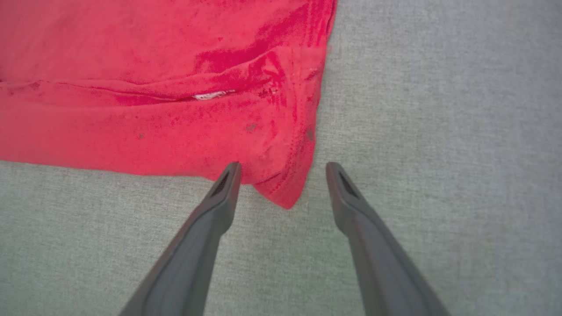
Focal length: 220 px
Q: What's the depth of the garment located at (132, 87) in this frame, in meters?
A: 0.147 meters
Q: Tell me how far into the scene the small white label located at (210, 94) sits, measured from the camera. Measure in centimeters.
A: 13.9 centimeters
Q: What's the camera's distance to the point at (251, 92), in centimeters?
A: 13.9 centimeters
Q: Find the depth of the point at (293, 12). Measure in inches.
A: 6.0 inches
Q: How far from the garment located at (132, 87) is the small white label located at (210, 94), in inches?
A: 2.3 inches
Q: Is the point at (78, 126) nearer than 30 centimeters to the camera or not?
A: Yes
